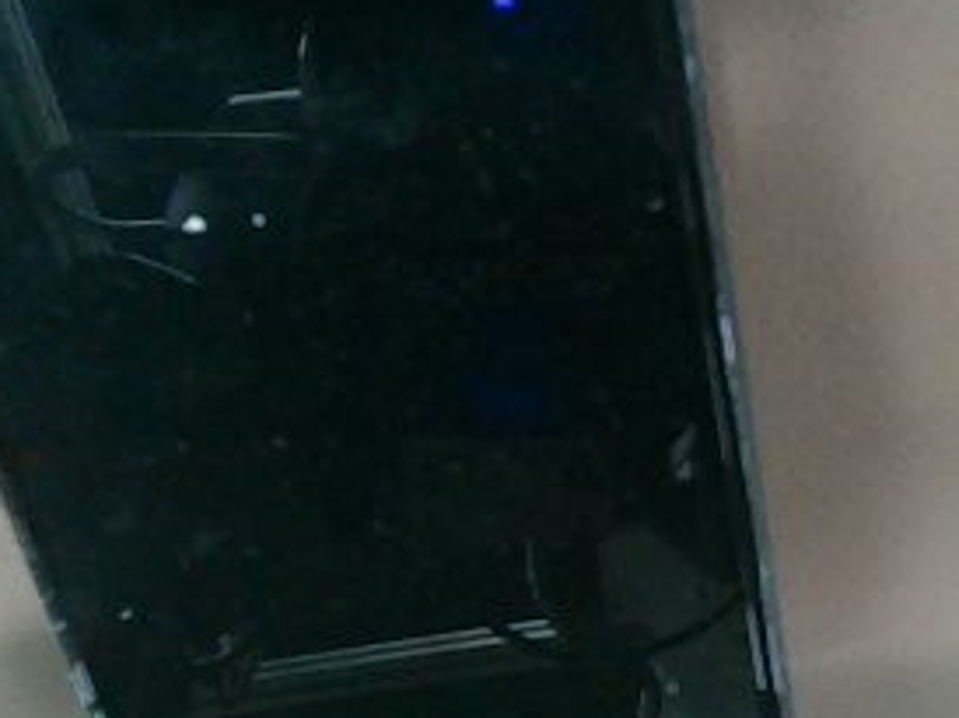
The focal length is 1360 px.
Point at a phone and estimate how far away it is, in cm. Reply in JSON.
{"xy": [285, 148], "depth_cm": 11.2}
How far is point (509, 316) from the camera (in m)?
0.120
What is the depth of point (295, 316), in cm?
11.9
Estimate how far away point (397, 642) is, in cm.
13.4
